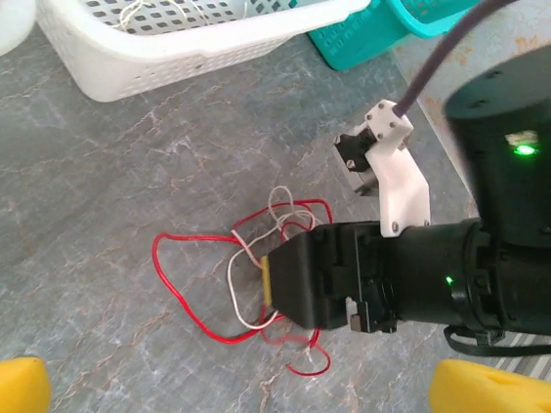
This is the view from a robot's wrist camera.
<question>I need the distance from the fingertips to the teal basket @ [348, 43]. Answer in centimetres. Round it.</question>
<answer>39</answer>
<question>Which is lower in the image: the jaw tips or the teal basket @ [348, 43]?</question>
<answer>the jaw tips</answer>
